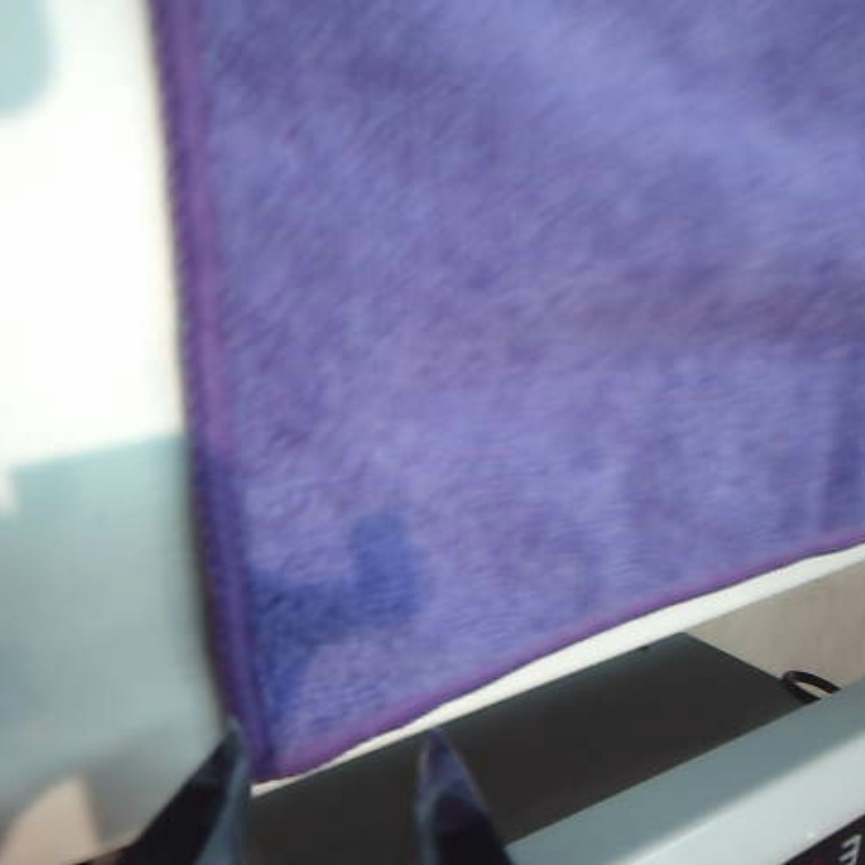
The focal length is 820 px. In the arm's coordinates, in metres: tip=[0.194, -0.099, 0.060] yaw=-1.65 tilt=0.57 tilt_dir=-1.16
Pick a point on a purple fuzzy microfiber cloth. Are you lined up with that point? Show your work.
Purple fuzzy microfiber cloth: pixel (582, 298)
Where the gripper would land: (232, 619)
Error right in the image ≈ 0.065 m
Error up in the image ≈ 0.048 m
Image right, in the arm's axes = (cos(yaw), sin(yaw)) = (cos(-1.65), sin(-1.65)) = (-0.079, -0.997)
Image up, in the arm's axes = (-sin(yaw), cos(yaw)) = (0.997, -0.079)
Move = error right × image right + error up × image up = 0.065 × (-0.079, -0.997) + 0.048 × (0.997, -0.079) = (0.043, -0.069) m
New position = tip + move = (0.194, -0.099) + (0.043, -0.069) = (0.237, -0.168) m
Distance to move = √(0.043² + (-0.069)²) = 0.081 m
Lined up (within 0.02 m)? 0.081 ≥ 0.02, so no
